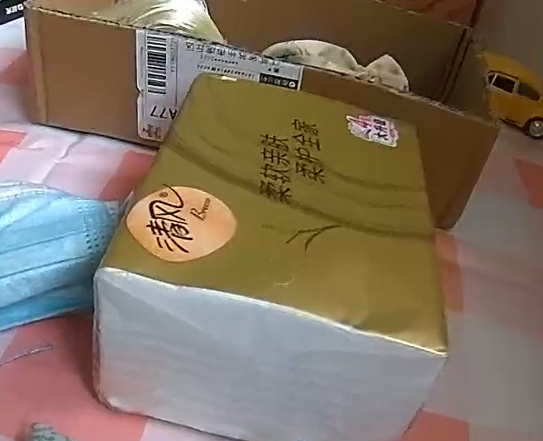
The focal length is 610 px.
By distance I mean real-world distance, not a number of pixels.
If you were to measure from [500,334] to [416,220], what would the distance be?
89 millimetres

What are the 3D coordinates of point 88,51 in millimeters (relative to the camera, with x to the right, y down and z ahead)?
(-82, -82, 275)

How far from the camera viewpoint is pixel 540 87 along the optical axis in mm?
427

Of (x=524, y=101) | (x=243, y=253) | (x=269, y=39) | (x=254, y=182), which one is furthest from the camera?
(x=524, y=101)

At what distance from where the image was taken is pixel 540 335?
256mm

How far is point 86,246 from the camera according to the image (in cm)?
19.5

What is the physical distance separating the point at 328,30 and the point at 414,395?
10.83 inches

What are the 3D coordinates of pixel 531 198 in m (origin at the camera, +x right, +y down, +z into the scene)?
(0.159, -0.020, 0.353)

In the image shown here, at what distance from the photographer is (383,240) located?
181 millimetres

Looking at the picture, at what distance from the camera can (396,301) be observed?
164 mm

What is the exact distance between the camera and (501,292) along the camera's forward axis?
27.4 centimetres

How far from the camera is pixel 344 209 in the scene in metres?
0.189

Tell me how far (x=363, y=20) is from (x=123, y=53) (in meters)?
0.168

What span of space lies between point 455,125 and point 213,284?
0.160m

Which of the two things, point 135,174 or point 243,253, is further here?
point 135,174

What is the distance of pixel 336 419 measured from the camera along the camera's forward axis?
0.171 m

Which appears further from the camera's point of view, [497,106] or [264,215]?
[497,106]

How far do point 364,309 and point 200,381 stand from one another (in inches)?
2.02

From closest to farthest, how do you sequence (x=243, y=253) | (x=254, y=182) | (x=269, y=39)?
(x=243, y=253), (x=254, y=182), (x=269, y=39)

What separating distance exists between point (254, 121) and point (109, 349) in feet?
0.325

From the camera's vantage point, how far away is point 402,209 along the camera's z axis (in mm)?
197

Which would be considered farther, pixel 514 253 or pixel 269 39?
pixel 269 39

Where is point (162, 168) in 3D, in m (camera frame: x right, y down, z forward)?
(-0.033, -0.016, 0.189)
